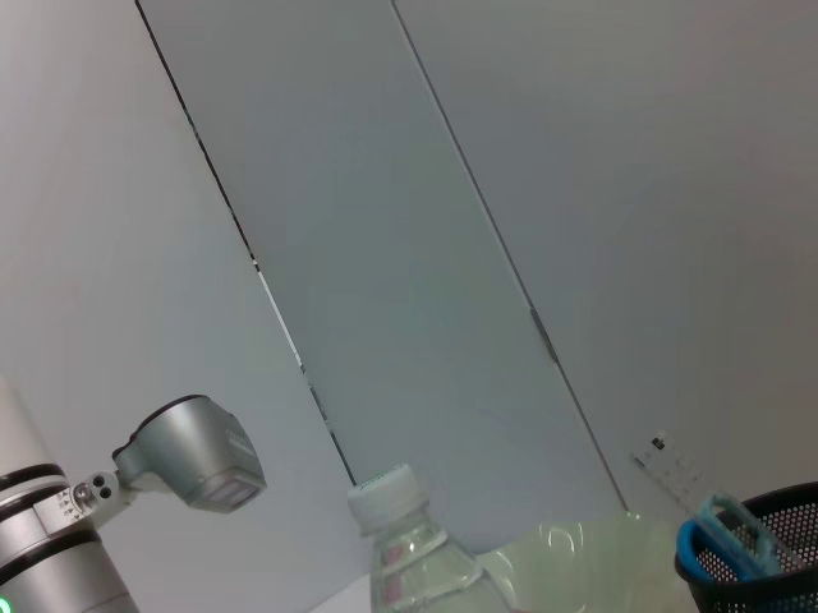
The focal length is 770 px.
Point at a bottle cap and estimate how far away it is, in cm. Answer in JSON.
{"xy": [390, 494], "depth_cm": 32.4}
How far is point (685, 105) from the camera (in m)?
0.468
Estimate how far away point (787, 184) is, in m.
0.439
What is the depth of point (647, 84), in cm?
48.2
